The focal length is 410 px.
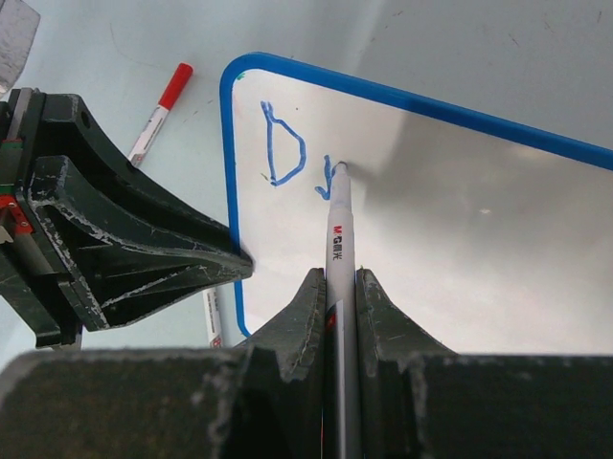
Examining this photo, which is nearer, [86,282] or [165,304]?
[86,282]

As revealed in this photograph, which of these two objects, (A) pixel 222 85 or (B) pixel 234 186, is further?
(B) pixel 234 186

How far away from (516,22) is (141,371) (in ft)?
1.259

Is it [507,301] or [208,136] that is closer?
[507,301]

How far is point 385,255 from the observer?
0.671 feet

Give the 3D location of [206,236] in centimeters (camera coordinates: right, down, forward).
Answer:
(-5.4, 0.4, 23.3)

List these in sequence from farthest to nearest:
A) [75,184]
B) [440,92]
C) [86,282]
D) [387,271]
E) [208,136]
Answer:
[208,136]
[440,92]
[387,271]
[86,282]
[75,184]

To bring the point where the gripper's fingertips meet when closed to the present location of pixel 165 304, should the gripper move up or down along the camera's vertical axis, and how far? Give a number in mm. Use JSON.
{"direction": "down", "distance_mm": 23}

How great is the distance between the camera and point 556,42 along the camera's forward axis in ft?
1.015

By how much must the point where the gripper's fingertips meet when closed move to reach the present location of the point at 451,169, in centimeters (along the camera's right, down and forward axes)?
(4.5, -4.2, 1.3)

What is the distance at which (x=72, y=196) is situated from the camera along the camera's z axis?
0.160 meters

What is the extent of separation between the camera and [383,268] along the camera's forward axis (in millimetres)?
210

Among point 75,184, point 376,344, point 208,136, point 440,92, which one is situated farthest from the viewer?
point 208,136

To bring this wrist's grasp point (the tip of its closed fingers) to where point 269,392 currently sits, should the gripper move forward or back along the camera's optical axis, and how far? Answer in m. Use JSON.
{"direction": "back", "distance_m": 0.106}

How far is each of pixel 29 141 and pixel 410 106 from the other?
0.145 metres

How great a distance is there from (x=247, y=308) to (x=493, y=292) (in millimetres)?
157

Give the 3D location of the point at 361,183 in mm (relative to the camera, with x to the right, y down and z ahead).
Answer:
(25, -21, 183)

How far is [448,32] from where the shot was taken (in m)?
0.331

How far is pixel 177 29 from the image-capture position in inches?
15.09

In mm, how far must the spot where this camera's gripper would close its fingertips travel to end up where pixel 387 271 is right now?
68

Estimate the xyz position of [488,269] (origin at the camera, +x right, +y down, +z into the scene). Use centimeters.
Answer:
(8.6, 1.9, 18.7)

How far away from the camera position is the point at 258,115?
0.182 metres

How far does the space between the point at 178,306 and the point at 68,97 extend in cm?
20.2

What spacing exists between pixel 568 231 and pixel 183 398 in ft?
0.566

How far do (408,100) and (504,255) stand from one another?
0.274ft

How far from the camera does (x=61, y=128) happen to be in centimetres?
17.6

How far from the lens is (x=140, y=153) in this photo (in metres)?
0.368
